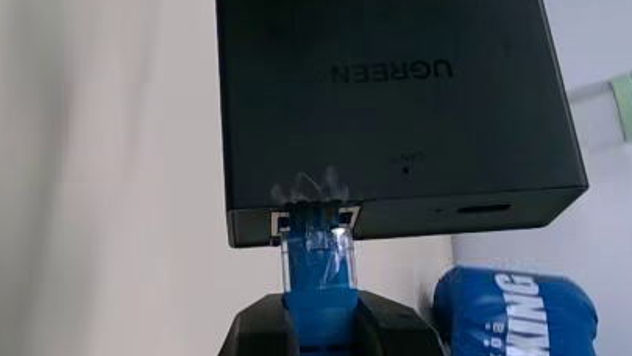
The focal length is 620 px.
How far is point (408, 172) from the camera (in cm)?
9.9
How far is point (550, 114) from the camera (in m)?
0.104
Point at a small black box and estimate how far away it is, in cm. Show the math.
Position in the image: (394, 89)
Opposite edges: (222, 111), (563, 89)
Size in pixels = sqrt((563 - 222)**2 + (111 - 89)**2) = 342 px
Real size ~ 5.9 cm
Depth = focal length * real size / size in pixels = 620 * 5.9 / 342 = 10.7 cm
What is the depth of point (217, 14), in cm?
11.0
